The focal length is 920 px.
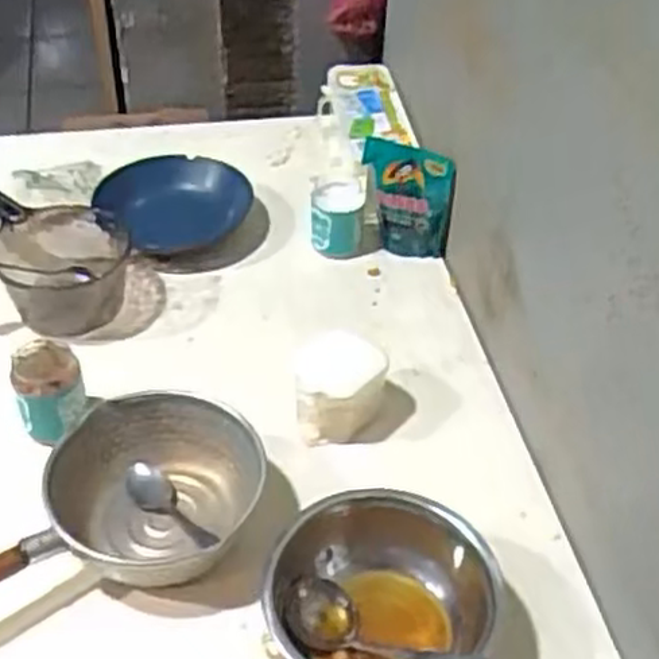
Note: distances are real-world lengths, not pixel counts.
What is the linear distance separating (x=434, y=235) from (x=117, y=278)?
38.2 centimetres

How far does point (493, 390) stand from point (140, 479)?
1.236 feet

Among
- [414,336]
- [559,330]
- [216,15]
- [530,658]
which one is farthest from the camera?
[216,15]

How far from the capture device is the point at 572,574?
833 mm

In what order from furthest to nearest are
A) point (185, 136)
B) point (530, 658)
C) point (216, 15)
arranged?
1. point (216, 15)
2. point (185, 136)
3. point (530, 658)

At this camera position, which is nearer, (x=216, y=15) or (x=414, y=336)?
(x=414, y=336)

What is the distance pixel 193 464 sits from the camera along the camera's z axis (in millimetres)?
878

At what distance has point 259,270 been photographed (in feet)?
3.71

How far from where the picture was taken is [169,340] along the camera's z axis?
3.432 ft

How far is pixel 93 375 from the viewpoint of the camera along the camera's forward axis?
102.4cm

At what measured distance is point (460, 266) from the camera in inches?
43.96

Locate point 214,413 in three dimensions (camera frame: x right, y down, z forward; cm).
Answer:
(-10.8, 7.9, 87.2)

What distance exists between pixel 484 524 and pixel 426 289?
0.36 meters

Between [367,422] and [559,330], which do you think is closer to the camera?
[559,330]

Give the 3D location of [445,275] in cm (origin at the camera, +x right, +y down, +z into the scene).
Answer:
(14.2, -6.6, 113.0)

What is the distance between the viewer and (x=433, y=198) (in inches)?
43.52

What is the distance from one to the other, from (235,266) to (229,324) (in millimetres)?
109

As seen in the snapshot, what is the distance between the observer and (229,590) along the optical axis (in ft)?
2.61

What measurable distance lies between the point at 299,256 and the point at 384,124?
0.22 meters

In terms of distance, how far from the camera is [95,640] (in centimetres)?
77.4

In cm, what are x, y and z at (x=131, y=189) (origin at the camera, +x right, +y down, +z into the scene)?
(-24.8, -17.5, 116.1)

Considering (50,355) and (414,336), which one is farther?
(414,336)

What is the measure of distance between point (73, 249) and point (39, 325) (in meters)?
0.14
